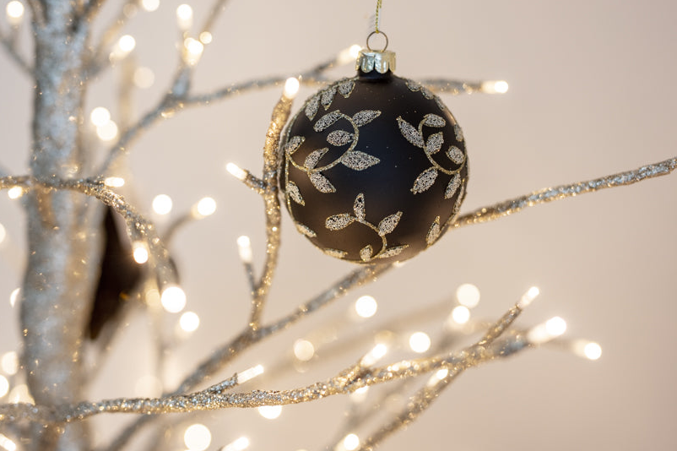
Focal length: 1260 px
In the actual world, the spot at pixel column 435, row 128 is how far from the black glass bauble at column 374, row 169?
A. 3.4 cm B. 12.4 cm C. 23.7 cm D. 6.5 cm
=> A
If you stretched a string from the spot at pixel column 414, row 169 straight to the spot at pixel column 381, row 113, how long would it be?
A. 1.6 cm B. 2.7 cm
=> B
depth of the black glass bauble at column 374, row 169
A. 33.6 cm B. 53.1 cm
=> B
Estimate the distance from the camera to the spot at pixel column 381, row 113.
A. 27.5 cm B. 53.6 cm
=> B
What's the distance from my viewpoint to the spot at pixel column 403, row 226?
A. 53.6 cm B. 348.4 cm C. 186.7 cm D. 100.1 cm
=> A
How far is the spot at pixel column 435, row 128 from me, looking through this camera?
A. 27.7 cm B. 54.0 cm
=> B
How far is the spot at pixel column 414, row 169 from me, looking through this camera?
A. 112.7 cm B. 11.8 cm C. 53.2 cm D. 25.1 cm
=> C
